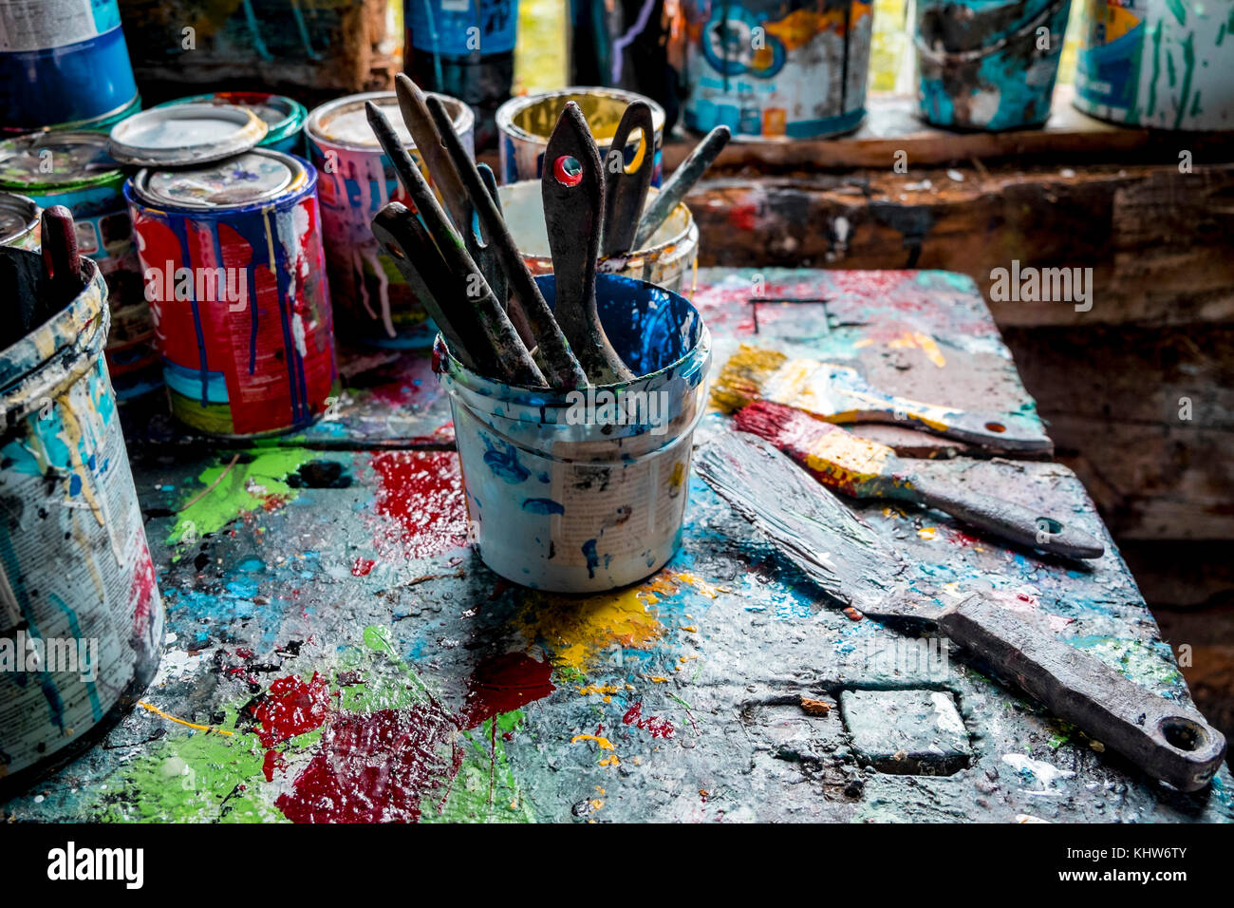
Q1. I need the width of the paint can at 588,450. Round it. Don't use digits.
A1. thirteen centimetres

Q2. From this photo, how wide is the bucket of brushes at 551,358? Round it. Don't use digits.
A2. twelve centimetres

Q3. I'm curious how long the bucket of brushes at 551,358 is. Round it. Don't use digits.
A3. twenty-four centimetres

